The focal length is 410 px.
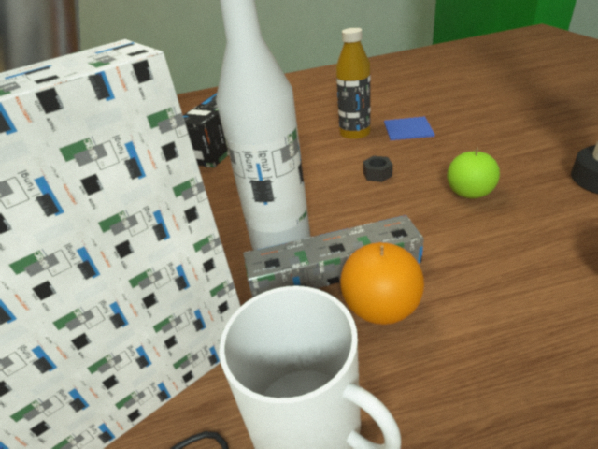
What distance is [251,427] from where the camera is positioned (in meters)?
0.268

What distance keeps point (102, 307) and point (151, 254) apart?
0.154 ft

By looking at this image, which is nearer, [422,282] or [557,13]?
[422,282]

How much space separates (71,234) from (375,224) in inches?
12.10

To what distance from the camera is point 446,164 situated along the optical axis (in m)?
0.607

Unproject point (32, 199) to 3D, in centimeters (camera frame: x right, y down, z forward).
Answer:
(-14.4, -1.3, 21.9)

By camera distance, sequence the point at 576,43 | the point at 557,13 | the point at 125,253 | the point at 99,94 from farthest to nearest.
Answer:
the point at 557,13, the point at 576,43, the point at 125,253, the point at 99,94

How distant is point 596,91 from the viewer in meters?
0.744

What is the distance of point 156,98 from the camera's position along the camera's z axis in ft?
0.786

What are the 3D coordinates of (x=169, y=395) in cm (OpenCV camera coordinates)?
(-11.2, 14.8, 35.3)

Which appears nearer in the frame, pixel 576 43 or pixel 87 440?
pixel 87 440

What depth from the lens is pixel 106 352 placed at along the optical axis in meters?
0.291

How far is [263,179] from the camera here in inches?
16.42

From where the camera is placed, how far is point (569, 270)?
16.54 inches

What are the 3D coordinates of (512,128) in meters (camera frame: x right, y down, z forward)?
(0.351, -0.157, 0.669)

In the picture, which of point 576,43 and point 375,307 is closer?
point 375,307

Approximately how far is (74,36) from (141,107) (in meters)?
0.184

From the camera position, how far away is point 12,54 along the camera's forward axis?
330 millimetres

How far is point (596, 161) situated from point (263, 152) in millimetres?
420

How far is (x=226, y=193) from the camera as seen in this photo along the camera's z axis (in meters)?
0.613

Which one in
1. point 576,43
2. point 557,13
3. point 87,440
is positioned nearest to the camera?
point 87,440

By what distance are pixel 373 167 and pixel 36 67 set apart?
434 mm
